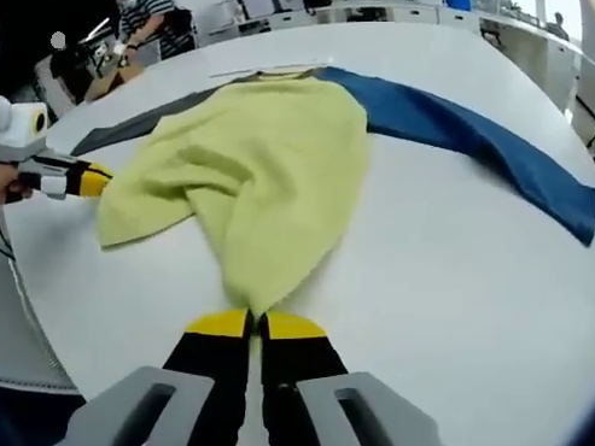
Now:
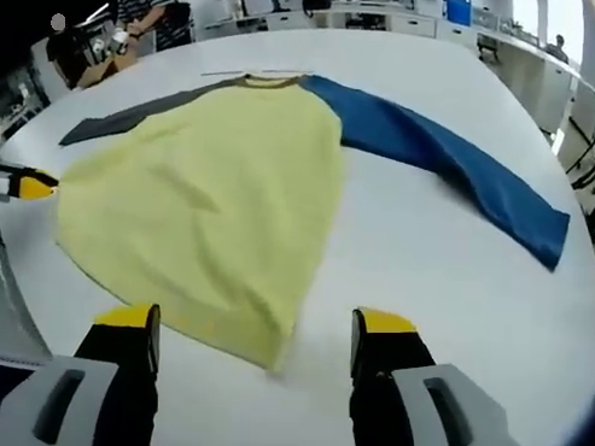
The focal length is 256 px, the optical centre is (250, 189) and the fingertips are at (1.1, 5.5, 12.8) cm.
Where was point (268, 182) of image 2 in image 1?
[296, 169]
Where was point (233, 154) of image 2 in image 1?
[258, 148]
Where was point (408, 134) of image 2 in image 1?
[437, 118]
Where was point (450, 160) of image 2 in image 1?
[484, 142]
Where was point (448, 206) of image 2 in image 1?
[481, 186]
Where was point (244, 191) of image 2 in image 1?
[274, 177]
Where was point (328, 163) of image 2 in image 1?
[356, 147]
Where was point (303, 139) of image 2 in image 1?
[328, 126]
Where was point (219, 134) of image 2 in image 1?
[239, 129]
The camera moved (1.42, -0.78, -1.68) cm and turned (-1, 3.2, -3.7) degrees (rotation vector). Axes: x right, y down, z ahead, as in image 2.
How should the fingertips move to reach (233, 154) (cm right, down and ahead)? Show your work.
Match in image 1: (258, 148)
Lens distortion: small
Without the rotation = (258, 148) rotated by (1, -3.2, 3.7) degrees = (246, 144)
Disparity in x = 246 - 233 = 13 px
Pixels from centre = 246 - 250 = -4 px
Depth = (focal length * move right - pixels from centre * move ahead) / disparity = (256 * 1.42 - (-4) * (-1.68)) / 13 = (363.52 - 6.72) / 13 = 356.8 / 13 = 27.4 cm
Right of the camera = (x - centre x) * depth / focal length = (233 - 250) * 27.4 / 256 = -1.8 cm
Down from the camera = (y - centre y) * depth / focal length = (154 - 189) * 27.4 / 256 = -3.7 cm
From the fingertips = (right, down, depth) - fingertips = (-1.8, -3.7, 27.4) - (1.1, 5.5, 12.8) = (-2.9, -9.2, 14.6) cm
Between the fingers? no
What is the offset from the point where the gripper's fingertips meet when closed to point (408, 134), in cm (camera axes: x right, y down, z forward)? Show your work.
Match in image 1: (437, 118)
Lens distortion: too large to triangulate
Depth: about 24.1 cm
Right of the camera: about 17.6 cm
Down from the camera: about -6.2 cm
From the fingertips = (right, down, depth) - fingertips = (17.6, -6.2, 24.1) - (1.1, 5.5, 12.8) = (16.5, -11.7, 11.3) cm
Between the fingers? no
